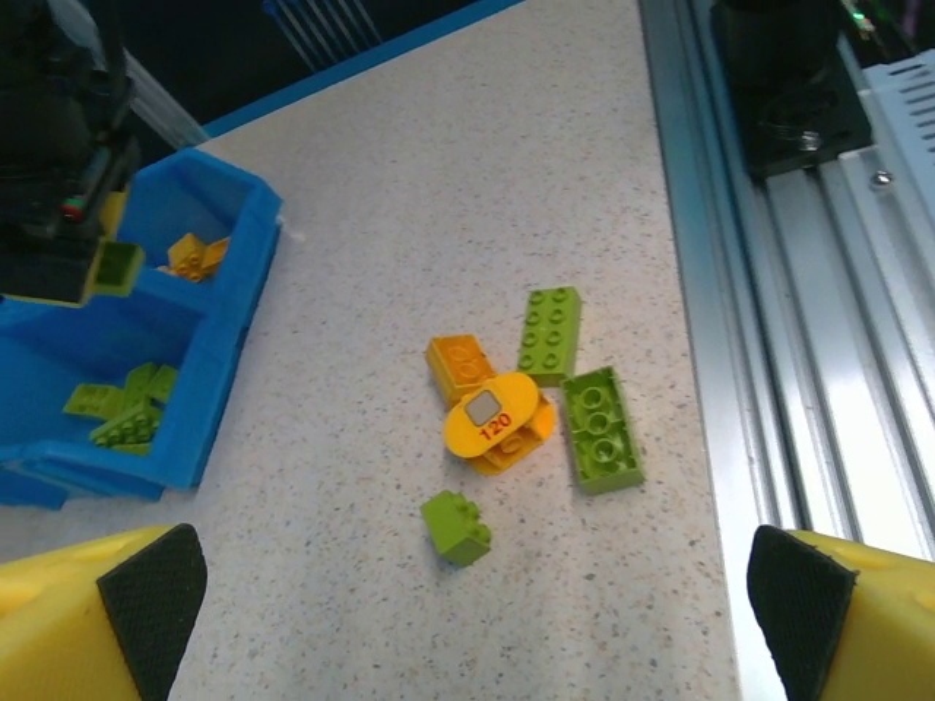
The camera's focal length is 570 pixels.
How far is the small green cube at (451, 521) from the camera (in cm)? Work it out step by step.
True size ≈ 4.2 cm
Endpoints: (437, 494), (473, 561)
Size in the image = √((473 - 437)² + (561 - 494)²) = 76 px
Depth = focal length × true size / size in the image = 570 × 4.2 / 76 = 31.5 cm
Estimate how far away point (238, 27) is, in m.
0.748
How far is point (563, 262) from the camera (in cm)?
40.7
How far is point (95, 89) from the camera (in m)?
0.260
